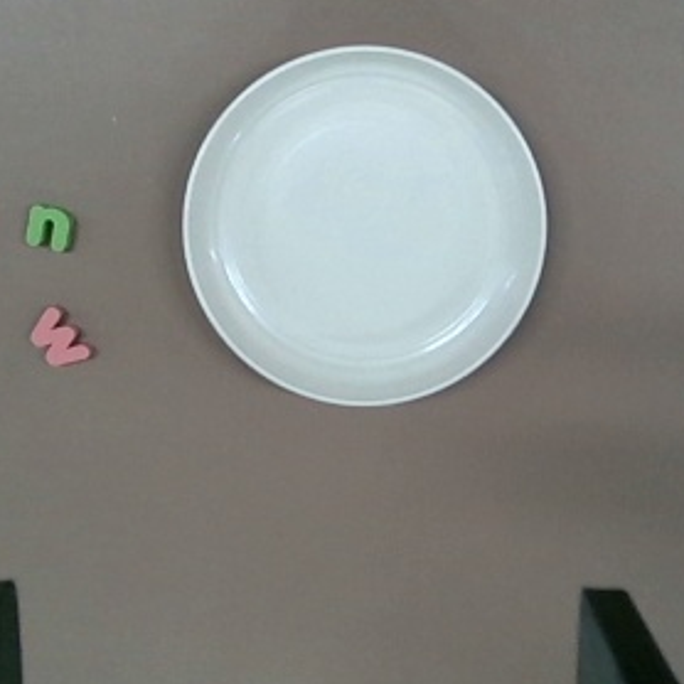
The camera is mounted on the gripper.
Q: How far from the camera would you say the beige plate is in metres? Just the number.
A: 0.538
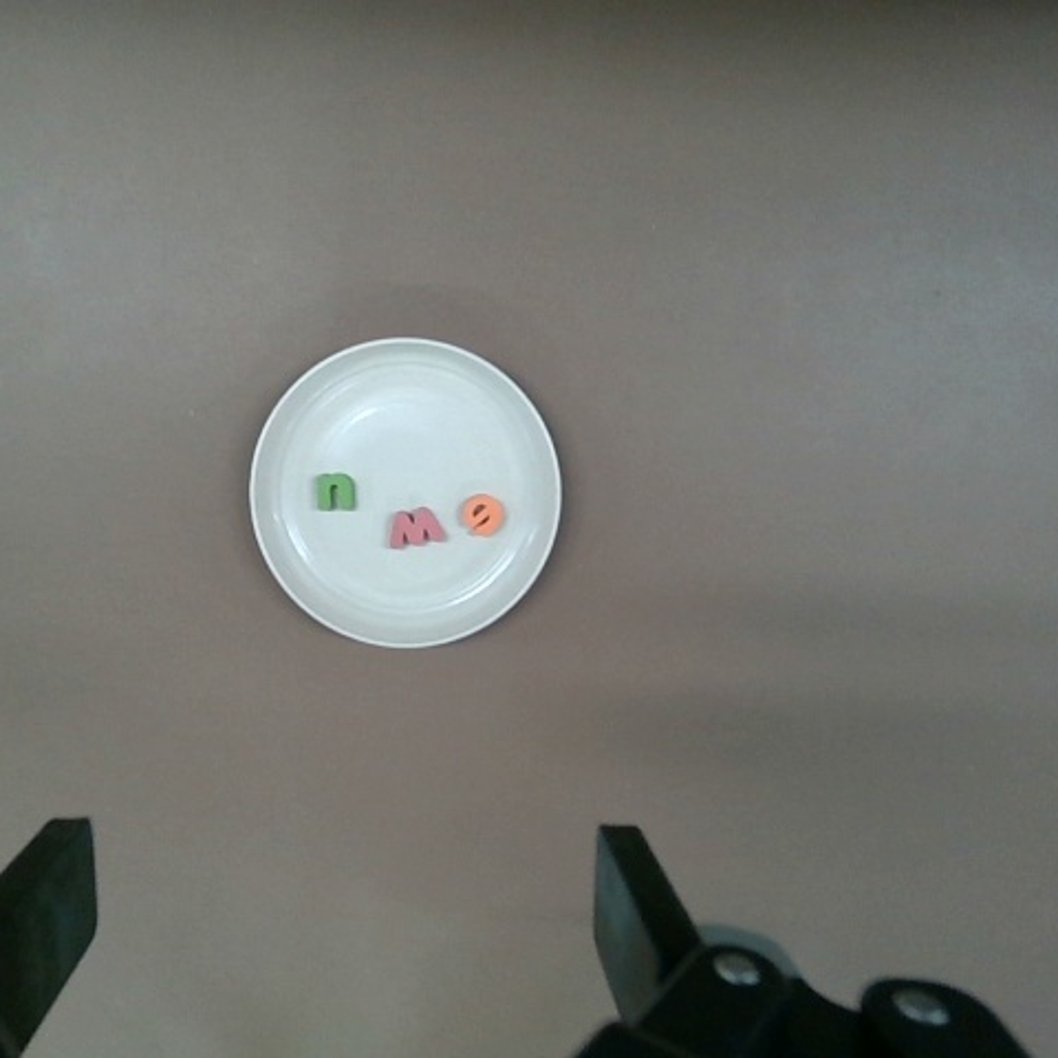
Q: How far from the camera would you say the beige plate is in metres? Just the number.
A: 0.553
